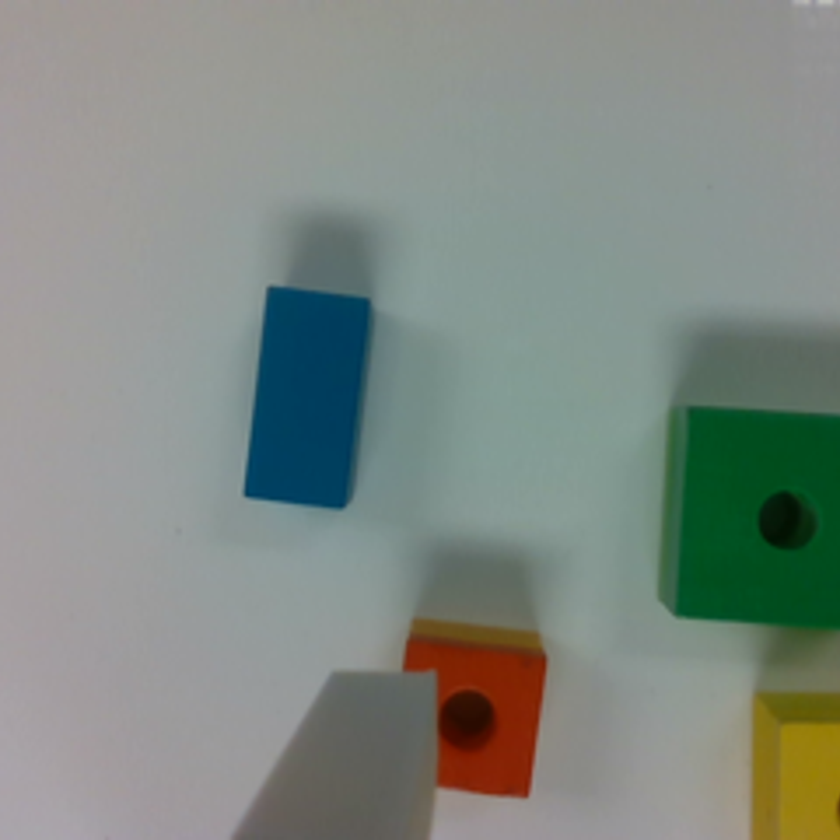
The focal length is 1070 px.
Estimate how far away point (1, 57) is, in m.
0.319
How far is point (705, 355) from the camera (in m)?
0.324
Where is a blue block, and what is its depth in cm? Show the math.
Position in the image: (316, 334)
Opposite edges: (296, 503), (320, 294)
Span in the image = sqrt((320 - 296)**2 + (503 - 294)**2) = 210 px
True span ~ 5.8 cm
Depth = focal length * true span / span in the image = 1070 * 5.8 / 210 = 29.6 cm
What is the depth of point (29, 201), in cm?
32.0
